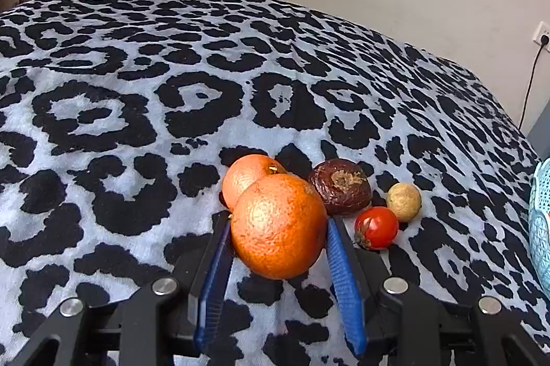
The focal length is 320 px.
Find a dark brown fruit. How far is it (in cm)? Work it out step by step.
Position in the image: (342, 185)
Edges: (327, 159), (357, 212)
Span in pixels = √((357 - 327)² + (212 - 159)²) = 61 px
True span ≈ 3.9 cm
Depth = focal length × true span / span in pixels = 320 × 3.9 / 61 = 20.5 cm
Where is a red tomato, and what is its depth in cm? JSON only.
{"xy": [377, 227], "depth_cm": 17.7}
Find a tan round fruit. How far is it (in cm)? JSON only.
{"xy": [404, 201], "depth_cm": 20.3}
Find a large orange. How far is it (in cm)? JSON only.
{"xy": [278, 225], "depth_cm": 10.5}
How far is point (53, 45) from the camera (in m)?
0.229
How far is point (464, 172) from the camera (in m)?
0.282
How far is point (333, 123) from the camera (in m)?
0.271
